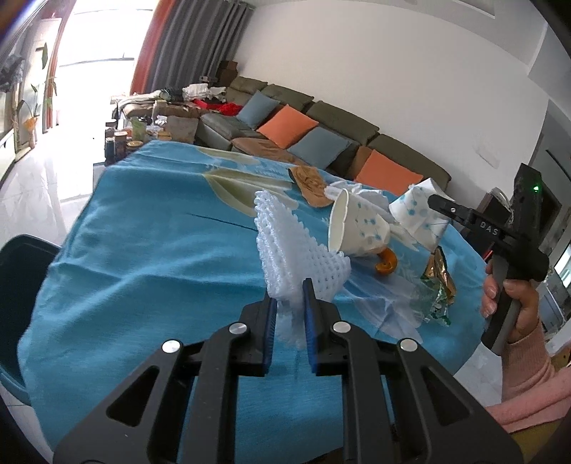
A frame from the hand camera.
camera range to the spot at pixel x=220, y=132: 172.5 cm
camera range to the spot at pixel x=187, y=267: 16.0 cm
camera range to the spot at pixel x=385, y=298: 22.2 cm
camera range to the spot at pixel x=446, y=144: 127.0 cm
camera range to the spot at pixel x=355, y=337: 7.3 cm
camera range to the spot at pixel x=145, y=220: 18.3 cm
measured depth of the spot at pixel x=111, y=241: 14.6 cm
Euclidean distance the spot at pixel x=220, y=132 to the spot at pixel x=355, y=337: 197.5 cm
